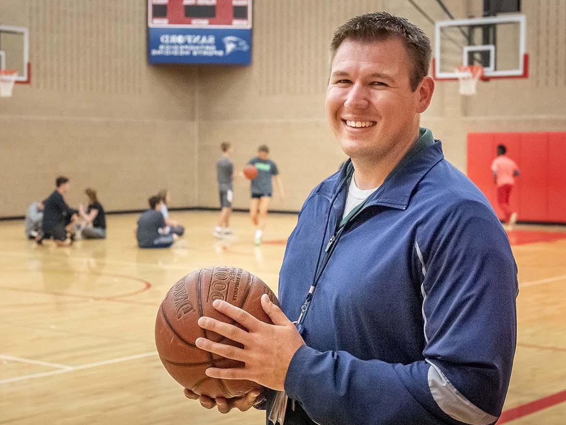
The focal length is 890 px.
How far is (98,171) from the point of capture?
882 inches

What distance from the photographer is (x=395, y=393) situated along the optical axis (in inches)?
69.3

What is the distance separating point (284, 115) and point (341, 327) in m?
21.5

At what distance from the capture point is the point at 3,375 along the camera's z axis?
248 inches

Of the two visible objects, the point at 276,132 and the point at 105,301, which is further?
the point at 276,132

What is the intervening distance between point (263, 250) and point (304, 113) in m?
8.82

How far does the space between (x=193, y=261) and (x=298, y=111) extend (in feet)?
34.6

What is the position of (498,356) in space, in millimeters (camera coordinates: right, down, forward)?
(413, 275, 1701)

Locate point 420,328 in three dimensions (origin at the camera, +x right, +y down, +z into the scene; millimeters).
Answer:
(288, 242, 1858)

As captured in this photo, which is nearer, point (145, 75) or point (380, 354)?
point (380, 354)

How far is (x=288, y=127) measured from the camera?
23224mm

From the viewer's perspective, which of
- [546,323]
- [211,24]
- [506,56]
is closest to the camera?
[546,323]

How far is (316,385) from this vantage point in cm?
180

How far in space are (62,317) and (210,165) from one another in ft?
53.2

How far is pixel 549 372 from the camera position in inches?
257

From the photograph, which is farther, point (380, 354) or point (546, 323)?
point (546, 323)

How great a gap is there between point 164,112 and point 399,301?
73.8 ft

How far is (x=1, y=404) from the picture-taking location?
5519 millimetres

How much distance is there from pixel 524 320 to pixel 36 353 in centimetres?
463

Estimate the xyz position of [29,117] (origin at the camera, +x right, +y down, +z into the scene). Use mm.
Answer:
(-5951, -2230, 20732)

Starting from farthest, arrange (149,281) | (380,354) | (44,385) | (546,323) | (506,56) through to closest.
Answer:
(506,56) → (149,281) → (546,323) → (44,385) → (380,354)

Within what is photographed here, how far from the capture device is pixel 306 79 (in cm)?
2286

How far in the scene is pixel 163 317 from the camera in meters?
2.19
